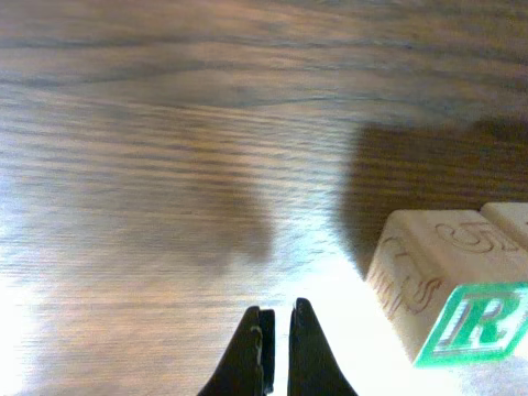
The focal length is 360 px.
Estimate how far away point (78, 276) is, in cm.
9.5
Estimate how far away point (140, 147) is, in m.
0.080
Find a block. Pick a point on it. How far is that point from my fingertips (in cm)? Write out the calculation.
Where the fingertips would meet: at (265, 325), depth ≈ 9.5 cm
Block: at (464, 289), depth ≈ 7.8 cm
Ahead = object depth − fingertip depth = 7.8 − 9.5 = -1.7 cm
Right of the fingertips ≈ 4.4 cm
Down from the fingertips ≈ -1.4 cm
Distance = √(ahead² + right² + down²) = √((-1.7)² + 4.4² + (-1.4)²) = 4.9 cm
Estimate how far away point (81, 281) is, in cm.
9.6
